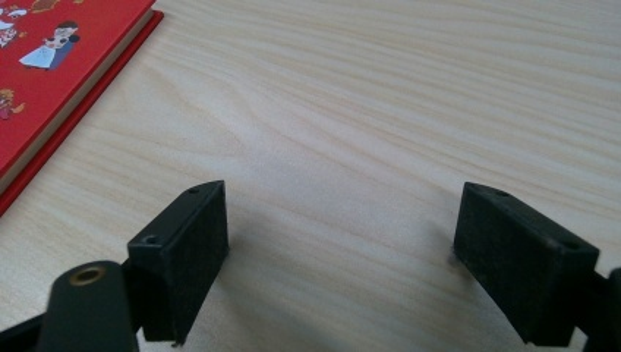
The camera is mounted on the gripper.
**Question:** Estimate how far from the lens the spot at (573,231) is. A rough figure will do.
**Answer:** Looks like 105 millimeters.

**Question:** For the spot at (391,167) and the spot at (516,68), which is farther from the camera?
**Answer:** The more distant is the spot at (516,68).

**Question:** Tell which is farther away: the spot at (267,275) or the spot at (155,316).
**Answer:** The farther one is the spot at (267,275).

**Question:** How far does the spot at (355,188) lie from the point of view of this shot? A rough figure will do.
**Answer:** It's 114 millimeters away.

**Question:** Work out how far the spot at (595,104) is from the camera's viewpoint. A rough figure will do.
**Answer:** The camera is 133 millimeters from the spot at (595,104).

